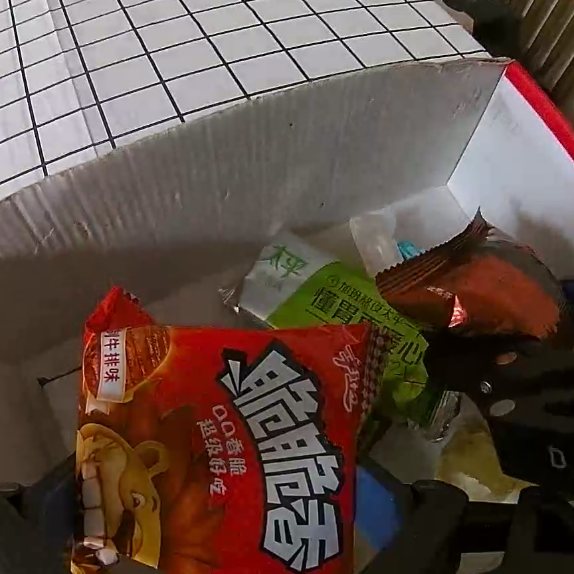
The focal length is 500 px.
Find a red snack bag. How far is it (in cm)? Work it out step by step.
Location: (216, 442)
Opposite edges: (76, 446), (354, 467)
Size in the image = sqrt((354 - 76)^2 + (467 - 446)^2) = 279 px
True size ≈ 7.5 cm
Distance = focal length * true size / size in the image = 500 * 7.5 / 279 = 13.4 cm
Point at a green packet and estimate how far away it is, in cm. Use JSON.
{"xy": [294, 286], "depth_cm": 22.8}
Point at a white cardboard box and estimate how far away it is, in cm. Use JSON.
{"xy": [169, 217], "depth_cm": 19.9}
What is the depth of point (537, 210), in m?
0.206
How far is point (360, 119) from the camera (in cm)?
18.6
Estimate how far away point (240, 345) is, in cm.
13.8
